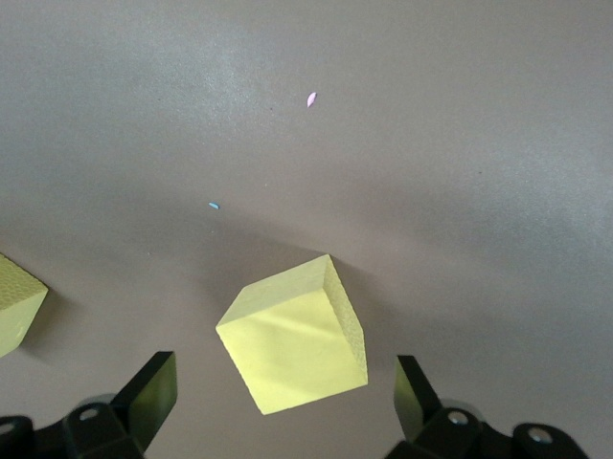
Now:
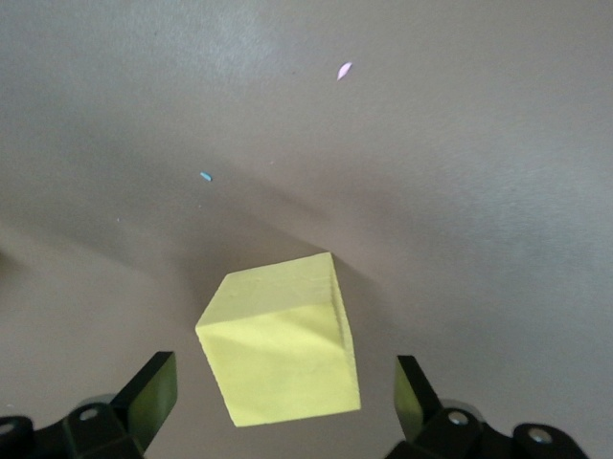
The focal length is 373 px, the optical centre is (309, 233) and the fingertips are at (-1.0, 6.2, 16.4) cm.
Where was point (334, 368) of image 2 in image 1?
[339, 348]
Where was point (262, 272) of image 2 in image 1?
[272, 279]
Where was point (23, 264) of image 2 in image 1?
[78, 303]
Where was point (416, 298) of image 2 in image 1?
[415, 286]
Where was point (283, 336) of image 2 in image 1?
[290, 326]
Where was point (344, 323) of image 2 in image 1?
[347, 312]
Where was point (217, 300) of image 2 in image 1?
[235, 306]
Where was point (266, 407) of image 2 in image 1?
[286, 393]
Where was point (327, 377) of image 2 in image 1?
[333, 357]
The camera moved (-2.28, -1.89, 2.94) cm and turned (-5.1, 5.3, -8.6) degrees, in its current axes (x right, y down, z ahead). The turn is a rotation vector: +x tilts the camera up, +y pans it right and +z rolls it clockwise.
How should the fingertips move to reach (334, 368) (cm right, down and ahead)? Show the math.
In image 1: (339, 348)
Lens distortion: small
Corrected for the turn = (339, 348) rotated by (5.1, -5.3, 8.6) degrees = (290, 313)
Disparity in y = 313 - 368 = -55 px
Pixels from centre = 313 - 233 = 80 px
Depth = (focal length * move down - pixels from centre * move ahead) / disparity = (373 * (-1.89) - 80 * 2.94) / (-55) = (-704.97 - 235.2) / (-55) = -940.17 / (-55) = 17.1 cm
Right of the camera = (x - centre x) * depth / focal length = (334 - 309) * 17.1 / 373 = 1.1 cm
Down from the camera = (y - centre y) * depth / focal length = (368 - 233) * 17.1 / 373 = 6.2 cm
From the fingertips = (right, down, depth) - fingertips = (1.1, 6.2, 17.1) - (-1.0, 6.2, 16.4) = (2.1, 0.0, 0.7) cm
Between the fingers? maybe
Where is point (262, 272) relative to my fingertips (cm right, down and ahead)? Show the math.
In image 1: (272, 279)
Lens distortion: small
Corrected for the turn = (272, 279) rotated by (5.1, -5.3, 8.6) degrees = (233, 237)
Disparity in y = 237 - 272 = -35 px
Pixels from centre = 237 - 233 = 4 px
Depth = (focal length * move down - pixels from centre * move ahead) / disparity = (373 * (-1.89) - 4 * 2.94) / (-35) = (-704.97 - 11.76) / (-35) = -716.73 / (-35) = 20.5 cm
Right of the camera = (x - centre x) * depth / focal length = (262 - 309) * 20.5 / 373 = -2.6 cm
Down from the camera = (y - centre y) * depth / focal length = (272 - 233) * 20.5 / 373 = 2.1 cm
From the fingertips = (right, down, depth) - fingertips = (-2.6, 2.1, 20.5) - (-1.0, 6.2, 16.4) = (-1.6, -4.1, 4.1) cm
Between the fingers? no
